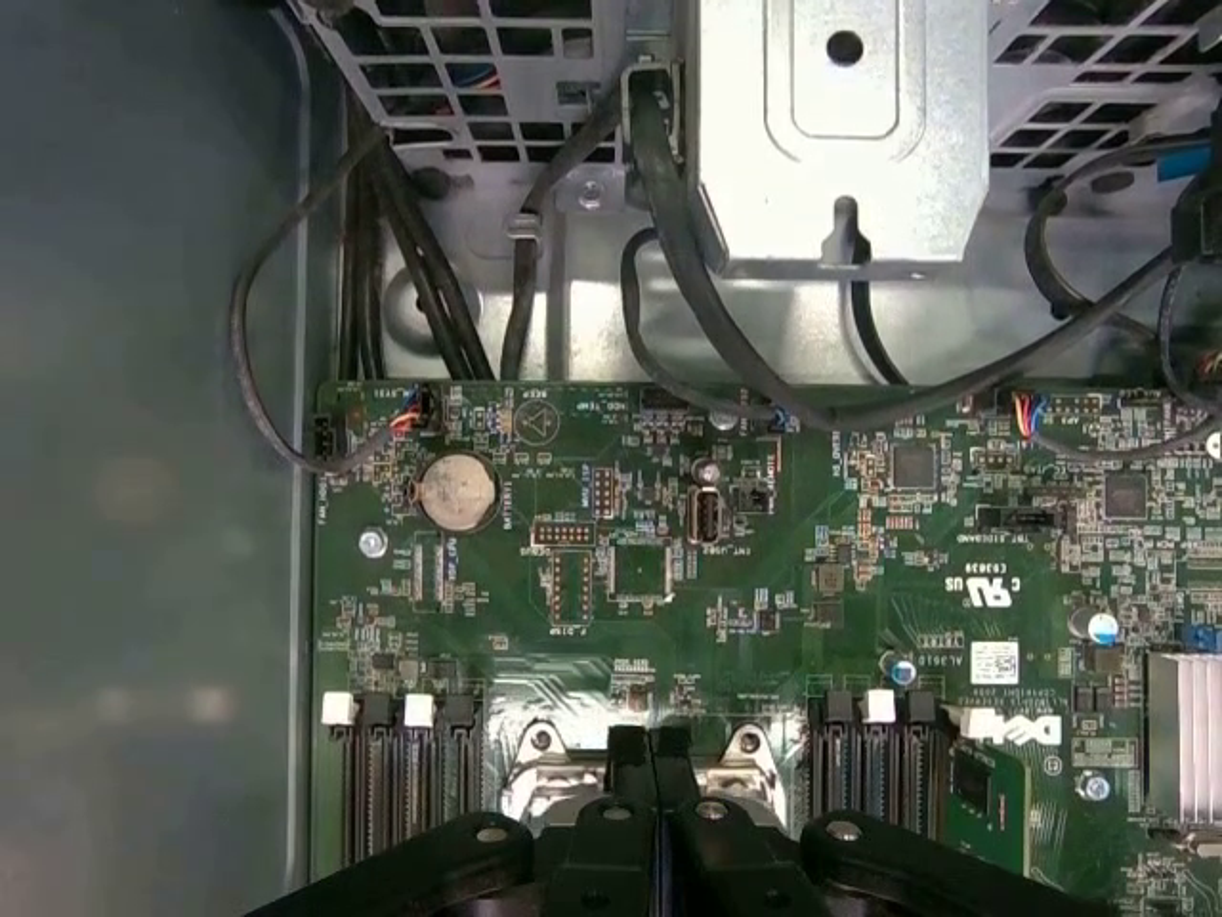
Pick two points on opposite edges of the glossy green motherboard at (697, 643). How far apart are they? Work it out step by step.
Physical span ≈ 22.5 cm
Opposite edges: (314, 634), (1146, 655)
Apparent span = sqrt((1146 - 314)^2 + (655 - 634)^2) = 832 px
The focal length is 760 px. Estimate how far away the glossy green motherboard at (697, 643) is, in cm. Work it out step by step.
Depth = focal length * physical span / apparent span = 760 * 22.5 / 832 = 20.6 cm
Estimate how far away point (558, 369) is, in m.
0.220
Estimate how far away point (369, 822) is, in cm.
20.1
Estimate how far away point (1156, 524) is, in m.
0.204
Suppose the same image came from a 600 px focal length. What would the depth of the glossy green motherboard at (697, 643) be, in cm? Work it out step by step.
Depth = focal length * physical span / apparent span = 600 * 22.5 / 832 = 16.2 cm
